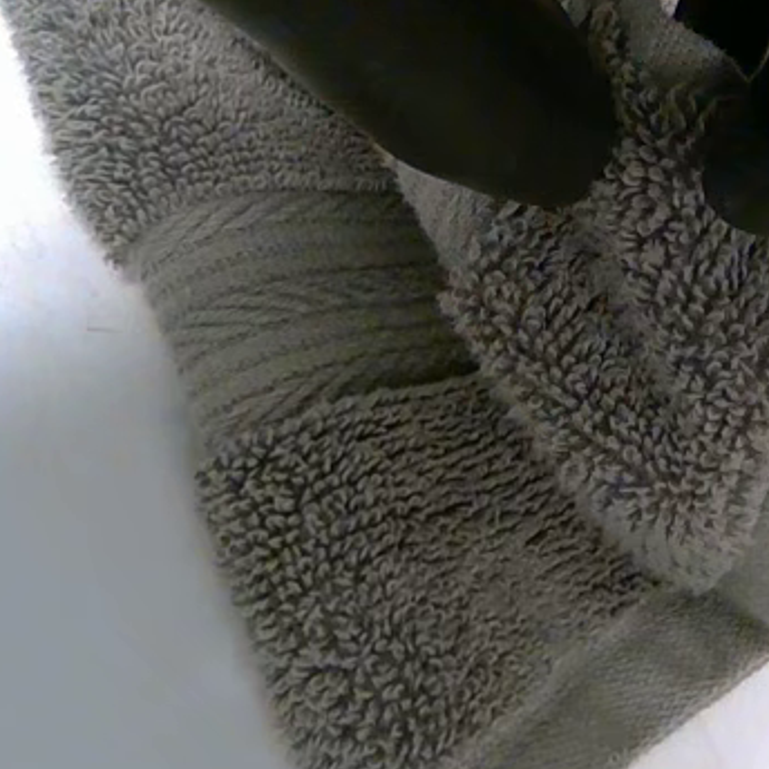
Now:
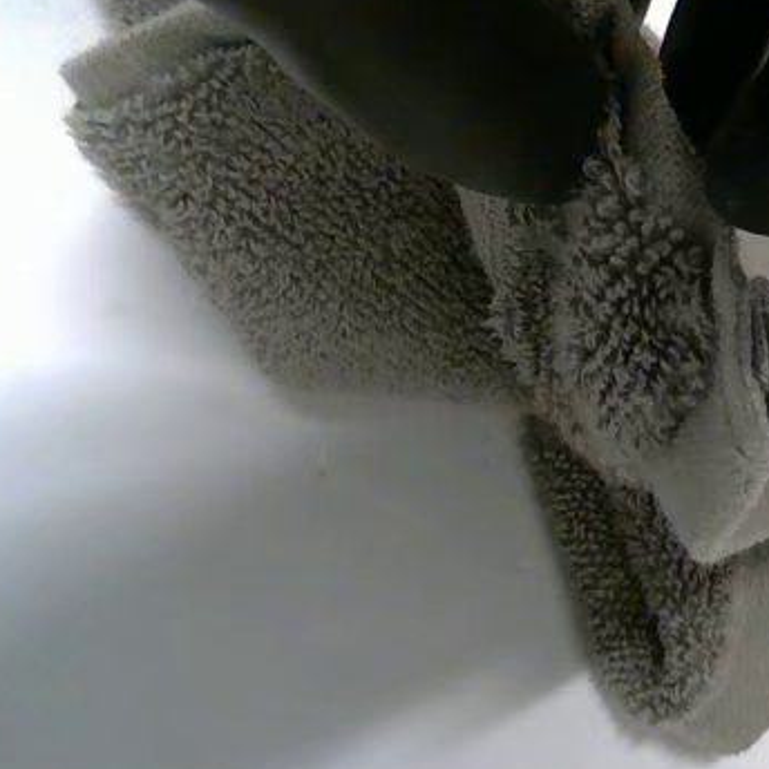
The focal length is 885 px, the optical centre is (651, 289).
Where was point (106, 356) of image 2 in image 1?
out of view
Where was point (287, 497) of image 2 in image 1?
out of view
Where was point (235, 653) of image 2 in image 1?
out of view
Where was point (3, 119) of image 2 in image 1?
out of view
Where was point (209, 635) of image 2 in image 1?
out of view
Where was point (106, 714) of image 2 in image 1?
out of view
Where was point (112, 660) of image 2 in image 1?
out of view
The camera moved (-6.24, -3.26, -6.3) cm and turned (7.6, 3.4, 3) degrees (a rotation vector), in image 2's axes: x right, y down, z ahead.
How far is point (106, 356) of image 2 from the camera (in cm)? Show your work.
Match in image 1: out of view, so can't triangulate
Depth by eye ≈ 16.5 cm
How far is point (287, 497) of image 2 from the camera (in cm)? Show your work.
Match in image 1: out of view, so can't triangulate
Depth by eye ≈ 16.9 cm
